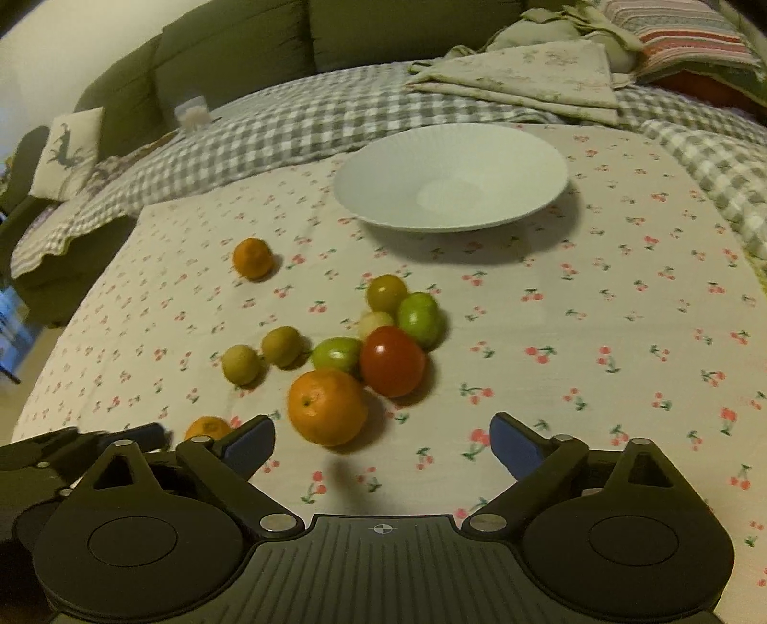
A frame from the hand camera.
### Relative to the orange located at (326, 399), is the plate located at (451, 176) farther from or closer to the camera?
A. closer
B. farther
B

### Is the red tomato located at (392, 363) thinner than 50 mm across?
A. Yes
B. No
A

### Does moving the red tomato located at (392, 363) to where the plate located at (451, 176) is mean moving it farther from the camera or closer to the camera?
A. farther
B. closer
A

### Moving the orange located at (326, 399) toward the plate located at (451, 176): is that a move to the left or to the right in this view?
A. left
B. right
B

